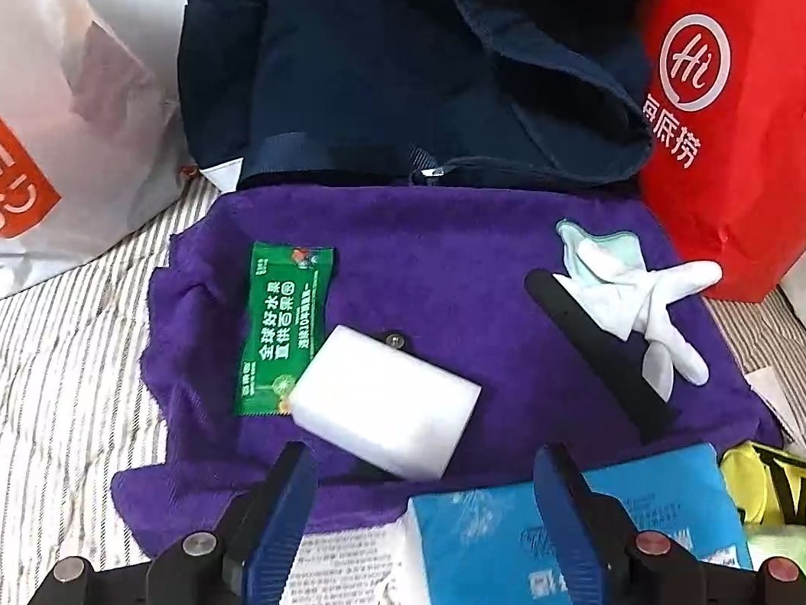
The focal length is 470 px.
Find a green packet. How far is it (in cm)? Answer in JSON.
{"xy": [290, 281], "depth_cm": 29.1}
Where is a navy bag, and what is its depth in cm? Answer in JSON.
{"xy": [375, 26], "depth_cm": 29.8}
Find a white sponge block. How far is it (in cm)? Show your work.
Position in the image: (371, 399)
Edge pixels: (305, 371), (458, 440)
Apparent span = sqrt((458 - 305)^2 + (440 - 371)^2) = 168 px
Physical span: about 7.9 cm
Depth = focal length * physical span / apparent span = 470 * 7.9 / 168 = 22.1 cm
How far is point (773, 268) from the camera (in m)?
0.314
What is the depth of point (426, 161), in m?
0.325
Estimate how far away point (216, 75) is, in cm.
28.8
